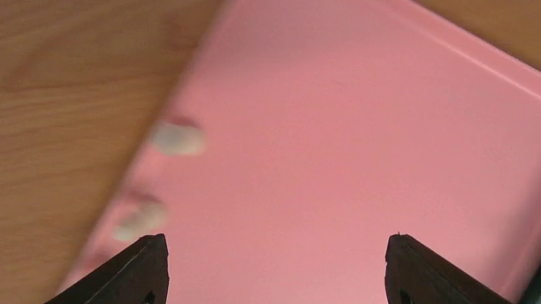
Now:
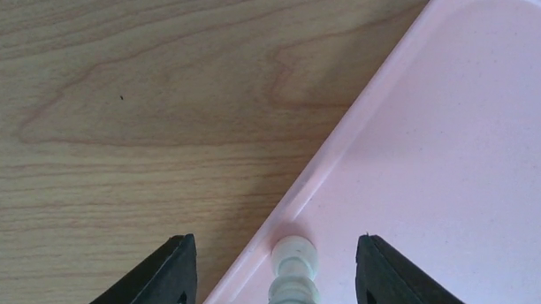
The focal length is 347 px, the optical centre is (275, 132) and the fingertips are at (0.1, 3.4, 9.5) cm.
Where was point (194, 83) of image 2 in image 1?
[120, 42]
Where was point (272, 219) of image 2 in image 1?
[164, 115]
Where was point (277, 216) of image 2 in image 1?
[167, 112]
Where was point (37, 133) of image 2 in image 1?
[20, 84]
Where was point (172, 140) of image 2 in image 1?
[109, 78]
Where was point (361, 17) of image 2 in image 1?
out of view
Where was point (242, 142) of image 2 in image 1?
[154, 74]
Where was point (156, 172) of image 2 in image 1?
[99, 100]
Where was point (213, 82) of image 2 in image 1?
[133, 40]
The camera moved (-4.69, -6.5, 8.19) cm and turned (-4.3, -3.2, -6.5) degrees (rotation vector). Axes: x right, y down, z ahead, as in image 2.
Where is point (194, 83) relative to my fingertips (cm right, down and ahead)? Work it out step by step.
Match in image 1: (120, 42)
Lens distortion: small
Without the rotation = (120, 42) rotated by (4.3, 3.2, 6.5) degrees = (152, 0)
Shift in y = 0 - 83 = -83 px
Pixels from centre = 0 - 132 = -132 px
Depth = (focal length * move down - pixels from centre * move ahead) / shift = (347 * (-6.5) - (-132) * 8.19) / (-83) = (-2255.5 - (-1081.08)) / (-83) = -1174.42 / (-83) = 14.1 cm
Right of the camera = (x - centre x) * depth / focal length = (194 - 275) * 14.1 / 347 = -3.3 cm
Down from the camera = (y - centre y) * depth / focal length = (83 - 132) * 14.1 / 347 = -2.0 cm
From the fingertips = (right, down, depth) - fingertips = (-3.3, -2.0, 14.1) - (0.1, 3.4, 9.5) = (-3.4, -5.4, 4.6) cm
Between the fingers? no
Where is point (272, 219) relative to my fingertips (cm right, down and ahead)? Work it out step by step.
Match in image 1: (164, 115)
Lens distortion: small
Without the rotation = (164, 115) rotated by (4.3, 3.2, 6.5) degrees = (188, 78)
Shift in y = 78 - 219 = -141 px
Pixels from centre = 78 - 132 = -54 px
Depth = (focal length * move down - pixels from centre * move ahead) / shift = (347 * (-6.5) - (-54) * 8.19) / (-141) = (-2255.5 - (-442.26)) / (-141) = -1813.24 / (-141) = 12.9 cm
Right of the camera = (x - centre x) * depth / focal length = (272 - 275) * 12.9 / 347 = -0.1 cm
Down from the camera = (y - centre y) * depth / focal length = (219 - 132) * 12.9 / 347 = 3.2 cm
From the fingertips = (right, down, depth) - fingertips = (-0.1, 3.2, 12.9) - (0.1, 3.4, 9.5) = (-0.2, -0.2, 3.4) cm
Between the fingers? no
